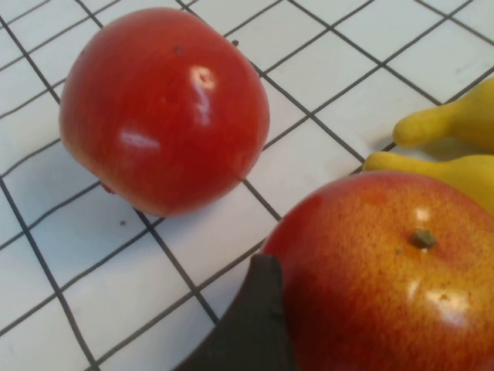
Input: Does the apple at pixel (165, 107) fit in 0.056 meters of space side to side?
(a) Yes
(b) No
Output: b
Input: What is the distance between the camera and the apple at pixel (165, 107)?
(a) 0.09 meters
(b) 0.16 meters
(c) 0.27 meters
Output: b
